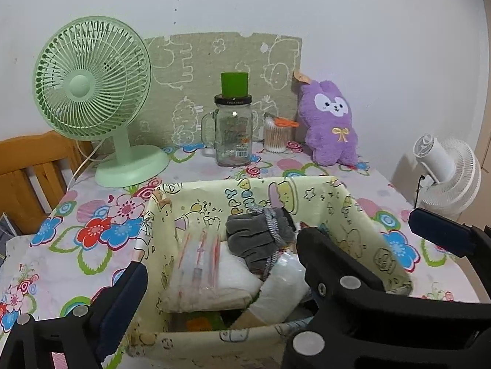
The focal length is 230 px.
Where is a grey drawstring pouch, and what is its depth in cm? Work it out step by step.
Pixel: (255, 236)
Opposite edges: (239, 257), (280, 207)
Size in the image = sqrt((280 - 239)^2 + (257 - 207)^2) = 65 px
Real size: about 5.8 cm
Depth = focal length * real size / size in the image = 230 * 5.8 / 65 = 20.5 cm
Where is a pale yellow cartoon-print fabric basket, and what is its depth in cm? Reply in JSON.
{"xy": [354, 218], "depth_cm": 18.8}
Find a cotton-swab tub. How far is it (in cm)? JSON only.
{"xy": [277, 137], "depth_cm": 49.4}
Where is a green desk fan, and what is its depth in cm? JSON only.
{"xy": [93, 93], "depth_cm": 26.5}
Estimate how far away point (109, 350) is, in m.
0.06
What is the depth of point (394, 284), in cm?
12.7
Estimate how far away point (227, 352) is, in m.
0.10
